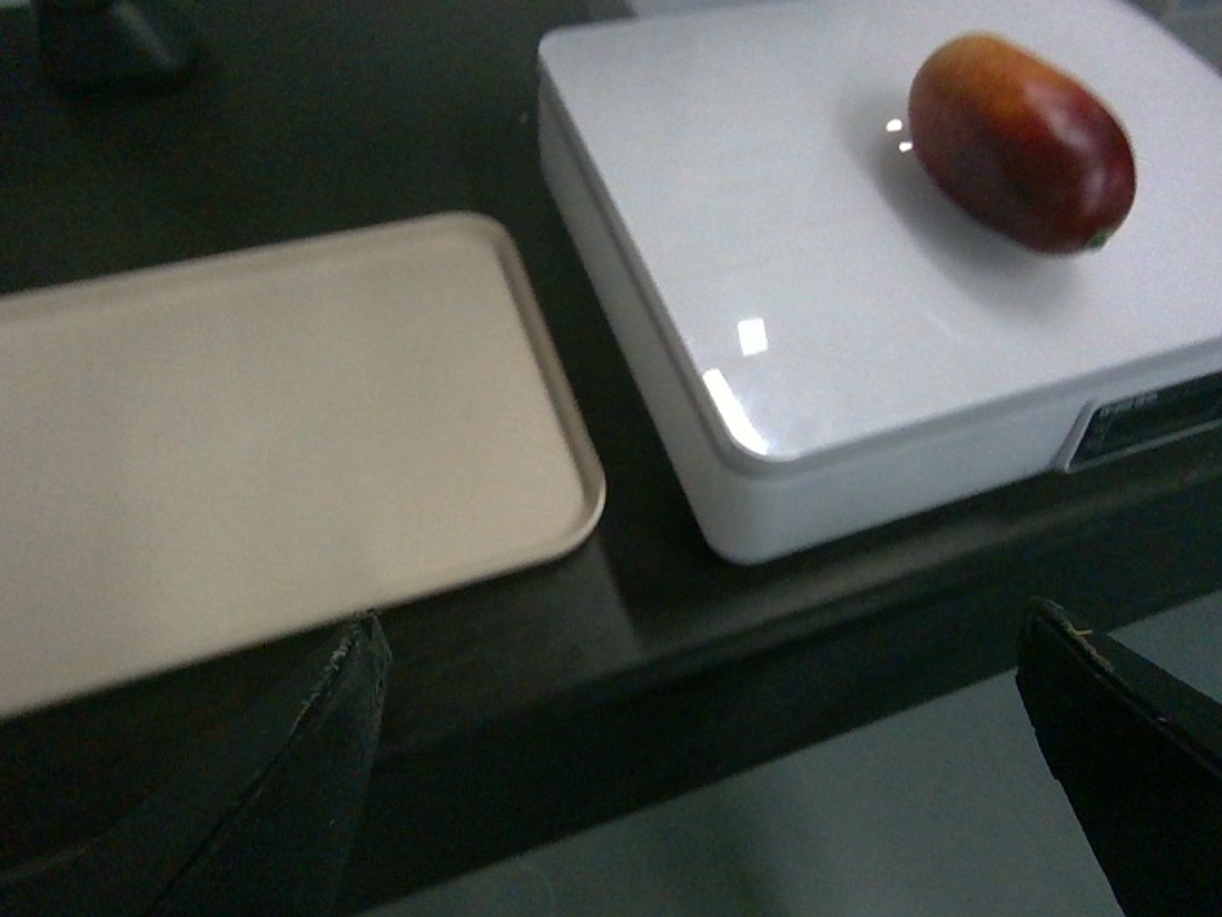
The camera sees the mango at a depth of 0.285 m.
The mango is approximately 0.063 m in width.
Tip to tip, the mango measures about 0.098 m.
